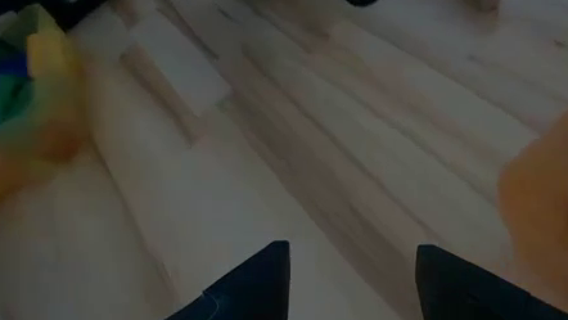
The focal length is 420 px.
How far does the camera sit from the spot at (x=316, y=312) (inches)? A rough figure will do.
roughly 10 in
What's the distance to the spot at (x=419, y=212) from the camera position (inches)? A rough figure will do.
roughly 10 in
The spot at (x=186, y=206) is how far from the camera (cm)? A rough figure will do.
roughly 34 cm
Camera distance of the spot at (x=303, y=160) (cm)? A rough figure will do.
roughly 32 cm
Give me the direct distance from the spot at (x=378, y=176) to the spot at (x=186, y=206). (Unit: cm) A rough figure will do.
roughly 15 cm
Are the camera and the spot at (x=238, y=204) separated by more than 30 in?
no
